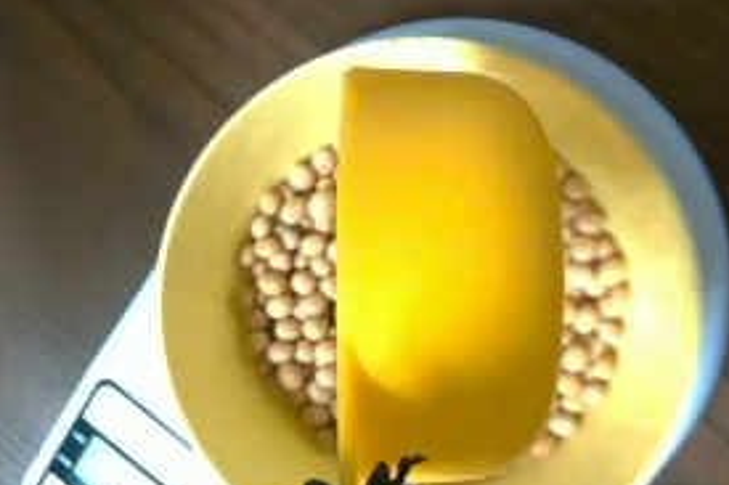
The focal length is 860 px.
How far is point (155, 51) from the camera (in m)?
0.288
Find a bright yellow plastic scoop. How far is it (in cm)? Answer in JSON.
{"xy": [446, 189], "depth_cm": 11.7}
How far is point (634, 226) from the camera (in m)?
0.194
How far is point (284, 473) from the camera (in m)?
0.211
